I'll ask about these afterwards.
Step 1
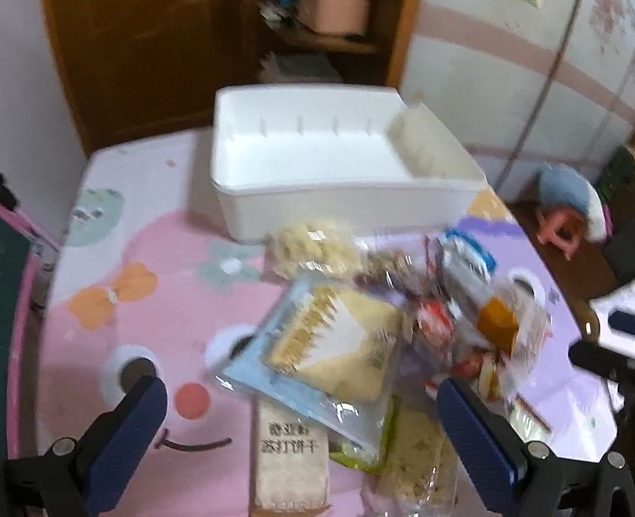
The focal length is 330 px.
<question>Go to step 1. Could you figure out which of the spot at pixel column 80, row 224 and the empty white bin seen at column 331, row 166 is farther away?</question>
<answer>the empty white bin seen at column 331, row 166</answer>
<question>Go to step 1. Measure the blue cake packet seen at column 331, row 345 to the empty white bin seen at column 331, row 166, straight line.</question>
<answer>about 294 mm</answer>
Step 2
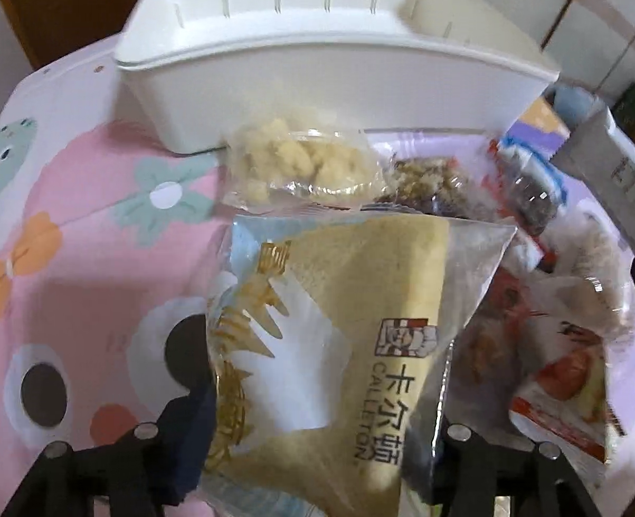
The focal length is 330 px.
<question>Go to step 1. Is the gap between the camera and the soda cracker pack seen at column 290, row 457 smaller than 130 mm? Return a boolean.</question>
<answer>false</answer>
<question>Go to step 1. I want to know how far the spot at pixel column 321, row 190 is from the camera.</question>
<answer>about 309 mm</answer>
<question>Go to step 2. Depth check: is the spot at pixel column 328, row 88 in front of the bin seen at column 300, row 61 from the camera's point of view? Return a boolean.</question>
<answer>false</answer>
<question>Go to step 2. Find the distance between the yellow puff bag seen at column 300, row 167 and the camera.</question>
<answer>about 177 mm</answer>
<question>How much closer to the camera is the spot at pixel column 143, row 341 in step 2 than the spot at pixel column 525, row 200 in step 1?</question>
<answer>1453 mm</answer>
